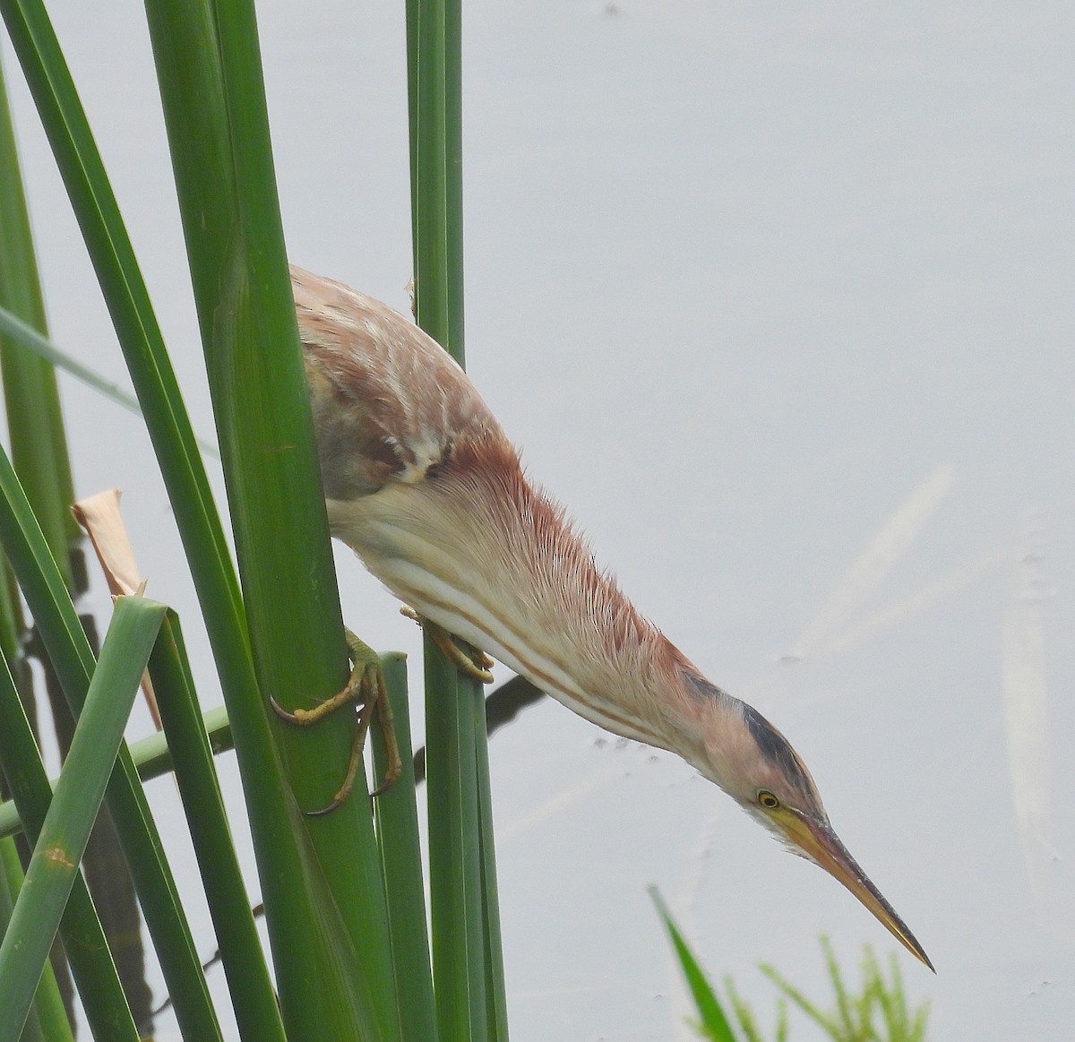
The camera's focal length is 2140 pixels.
If you stretched a string from the spot at (270, 800) straight to the bird located at (522, 568), how long would it be (inches)?
=> 5.0
I need to know which is nearer the camera, the spot at (105, 694) or the bird located at (522, 568).
=> spot at (105, 694)
From the camera, how far is the spot at (270, 800) (inches)?
=> 19.0
The spot at (105, 694) and the spot at (249, 314): distance (inches)?
=> 3.4
What's the distance from my viewpoint to the spot at (249, 314) (inches)?
=> 18.0
